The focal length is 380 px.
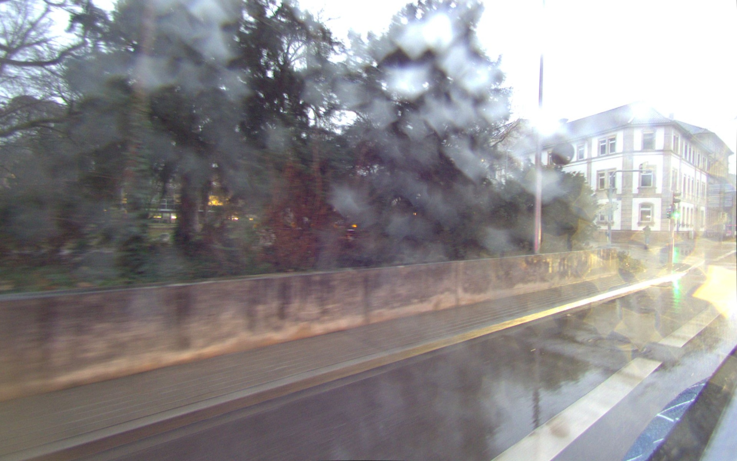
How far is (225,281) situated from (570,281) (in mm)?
8330

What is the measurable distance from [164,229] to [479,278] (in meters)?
9.70

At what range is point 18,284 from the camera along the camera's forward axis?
460cm

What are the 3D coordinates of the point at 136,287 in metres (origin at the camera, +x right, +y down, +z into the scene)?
(-3.54, 0.92, 5.96)

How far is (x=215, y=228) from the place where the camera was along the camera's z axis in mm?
7156

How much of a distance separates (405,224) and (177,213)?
20.7 feet

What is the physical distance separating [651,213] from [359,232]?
45.2 m

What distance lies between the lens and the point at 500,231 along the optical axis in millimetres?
13310

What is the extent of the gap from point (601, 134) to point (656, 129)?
17.6 ft

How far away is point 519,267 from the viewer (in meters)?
8.10

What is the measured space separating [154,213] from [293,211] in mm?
2419

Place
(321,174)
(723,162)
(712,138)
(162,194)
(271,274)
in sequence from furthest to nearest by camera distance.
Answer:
(723,162) > (712,138) > (162,194) > (321,174) > (271,274)

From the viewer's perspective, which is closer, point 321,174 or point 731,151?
point 321,174

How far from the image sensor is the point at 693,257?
19.8 meters

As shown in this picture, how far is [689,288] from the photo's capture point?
9.89m

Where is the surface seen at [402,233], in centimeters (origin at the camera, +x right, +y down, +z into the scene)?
(97, 18, 949)

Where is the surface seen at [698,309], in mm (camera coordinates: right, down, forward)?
(6480, 1539, 7367)

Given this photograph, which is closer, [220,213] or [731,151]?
[220,213]

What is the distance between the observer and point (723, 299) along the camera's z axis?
8.30m

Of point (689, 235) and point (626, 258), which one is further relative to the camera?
point (689, 235)

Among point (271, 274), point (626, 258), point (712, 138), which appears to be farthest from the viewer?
point (712, 138)

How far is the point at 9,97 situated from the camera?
6.03 metres

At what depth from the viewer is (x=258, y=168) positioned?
24.8 ft
